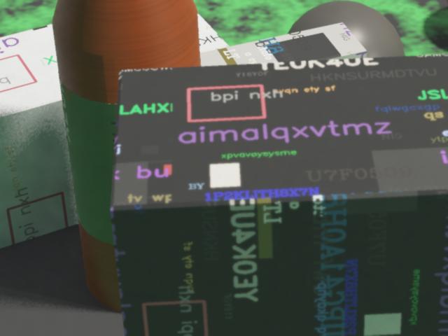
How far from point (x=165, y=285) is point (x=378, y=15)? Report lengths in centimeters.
40.4 cm

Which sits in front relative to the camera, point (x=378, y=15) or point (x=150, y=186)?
Point (x=150, y=186)

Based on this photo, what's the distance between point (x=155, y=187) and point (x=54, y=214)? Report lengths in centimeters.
35.1 cm

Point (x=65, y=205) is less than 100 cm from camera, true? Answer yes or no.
Yes

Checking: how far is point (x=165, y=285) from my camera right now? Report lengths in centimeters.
31.9 cm

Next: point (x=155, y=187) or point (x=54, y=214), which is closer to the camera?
Point (x=155, y=187)

